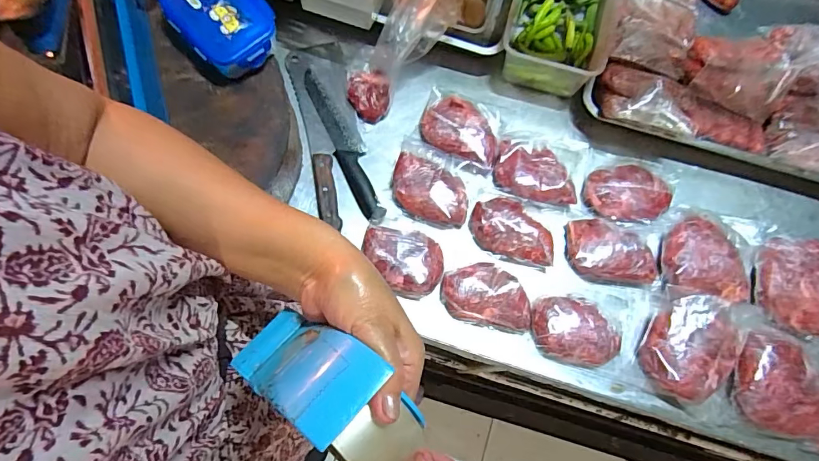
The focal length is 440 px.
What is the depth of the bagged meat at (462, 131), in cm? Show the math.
Edge pixels: (421, 116), (497, 152)
Physical size ≈ 13.3 cm
Apparent size = sqrt((497 - 421)^2 + (152 - 116)^2) = 84 px
Depth = focal length * physical size / apparent size = 440 * 13.3 / 84 = 69.7 cm
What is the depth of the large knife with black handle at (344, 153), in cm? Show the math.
Edge pixels: (313, 64), (381, 220)
Physical size ≈ 26.6 cm
Apparent size = sqrt((381 - 313)^2 + (220 - 64)^2) = 170 px
Depth = focal length * physical size / apparent size = 440 * 26.6 / 170 = 68.8 cm
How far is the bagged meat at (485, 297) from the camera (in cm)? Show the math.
Edge pixels: (440, 285), (530, 307)
Physical size ≈ 13.8 cm
Apparent size = sqrt((530 - 440)^2 + (307 - 285)^2) = 93 px
Depth = focal length * physical size / apparent size = 440 * 13.8 / 93 = 65.3 cm
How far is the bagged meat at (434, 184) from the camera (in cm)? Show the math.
Edge pixels: (391, 176), (468, 207)
Physical size ≈ 12.7 cm
Apparent size = sqrt((468 - 391)^2 + (207 - 176)^2) = 83 px
Depth = focal length * physical size / apparent size = 440 * 12.7 / 83 = 67.3 cm
